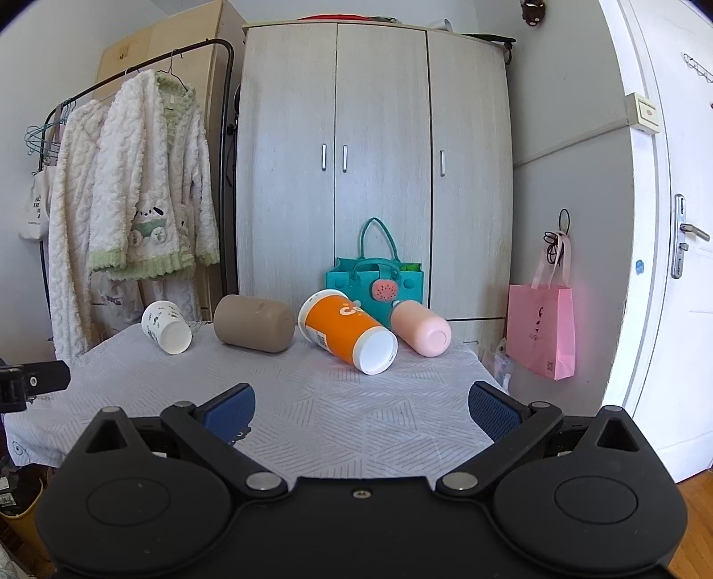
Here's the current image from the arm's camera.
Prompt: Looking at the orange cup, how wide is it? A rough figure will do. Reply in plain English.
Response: In reality, the orange cup is 7cm wide.

